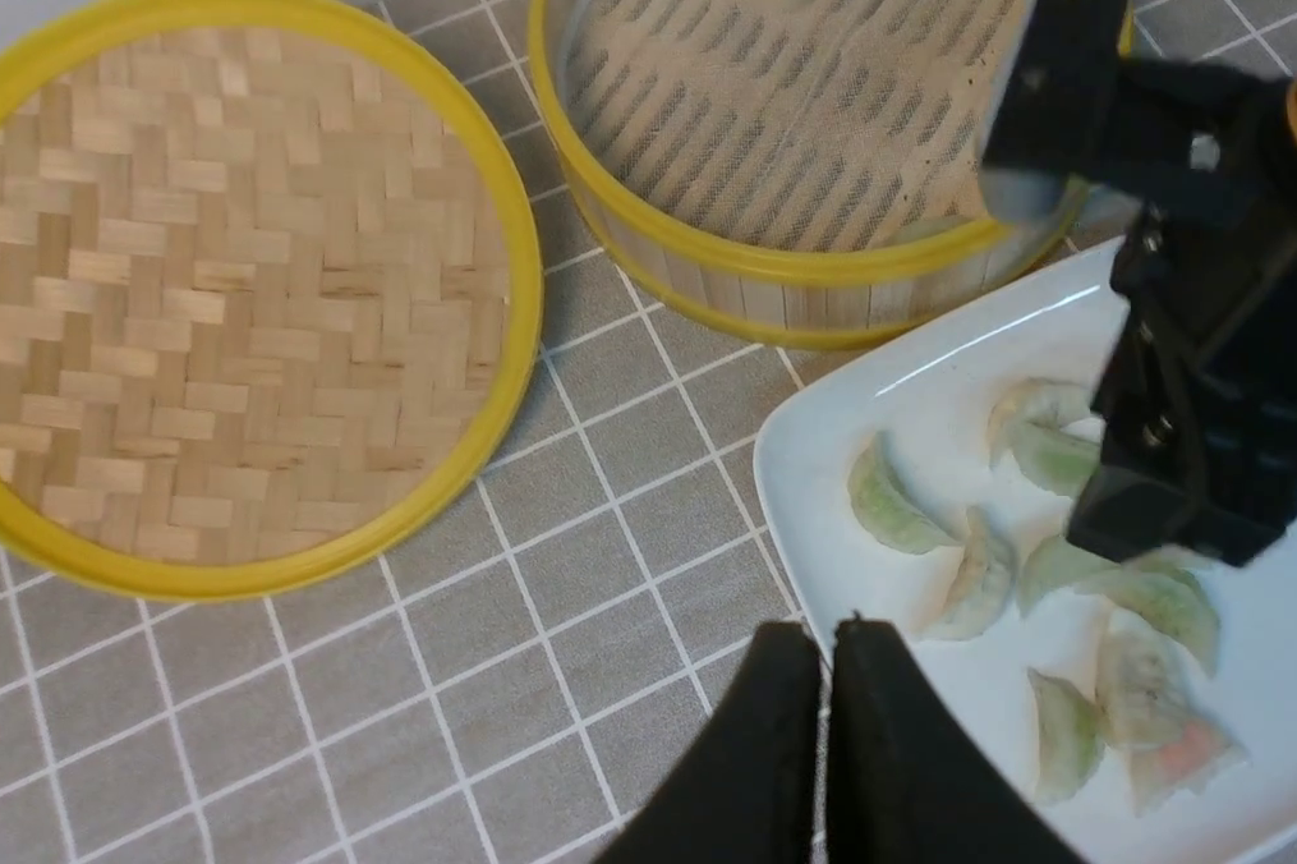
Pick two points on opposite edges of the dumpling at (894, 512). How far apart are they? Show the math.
Actual span ≈ 4.5 cm
Edge pixels: (857, 461), (923, 552)
Apparent span = √((923 − 857)² + (552 − 461)²) = 112 px
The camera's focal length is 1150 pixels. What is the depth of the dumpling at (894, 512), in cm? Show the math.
Depth = focal length × actual span ÷ apparent span = 1150 × 4.5 ÷ 112 = 46.2 cm
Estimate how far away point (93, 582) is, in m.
0.454
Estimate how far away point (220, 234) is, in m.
0.504
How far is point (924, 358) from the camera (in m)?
0.490
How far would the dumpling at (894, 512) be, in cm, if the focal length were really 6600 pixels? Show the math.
Depth = focal length × actual span ÷ apparent span = 6600 × 4.5 ÷ 112 = 265.2 cm
